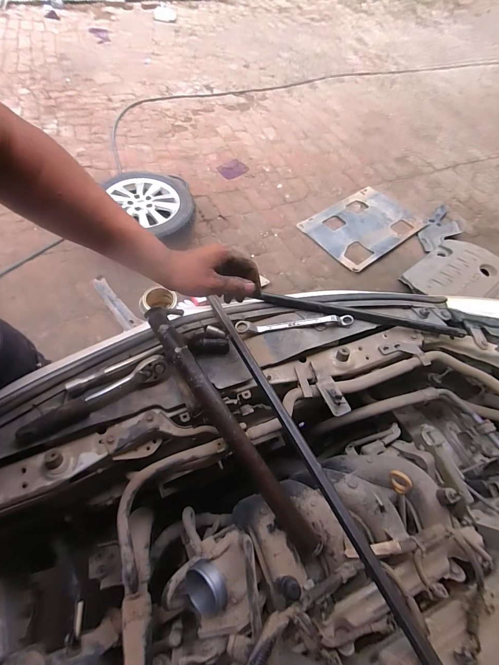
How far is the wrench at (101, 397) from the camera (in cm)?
49.9
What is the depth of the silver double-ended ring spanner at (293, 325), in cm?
60.7
